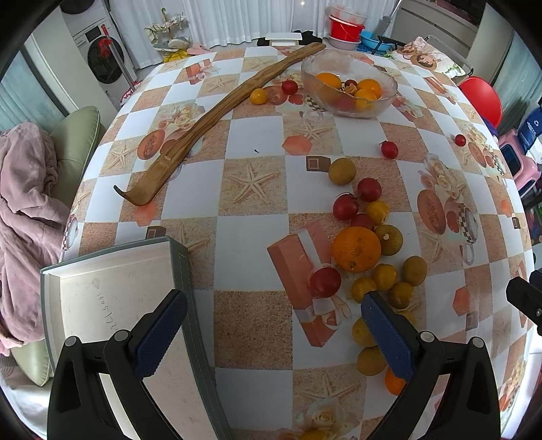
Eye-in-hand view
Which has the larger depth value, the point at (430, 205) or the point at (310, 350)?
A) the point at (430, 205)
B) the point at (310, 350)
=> A
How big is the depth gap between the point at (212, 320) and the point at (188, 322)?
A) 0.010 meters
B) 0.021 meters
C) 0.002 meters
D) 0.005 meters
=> B
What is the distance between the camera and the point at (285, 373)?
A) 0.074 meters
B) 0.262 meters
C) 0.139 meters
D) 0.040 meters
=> C
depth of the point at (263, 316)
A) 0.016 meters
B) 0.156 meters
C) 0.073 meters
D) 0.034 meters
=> B
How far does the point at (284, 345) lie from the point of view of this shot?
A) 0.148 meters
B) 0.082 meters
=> A
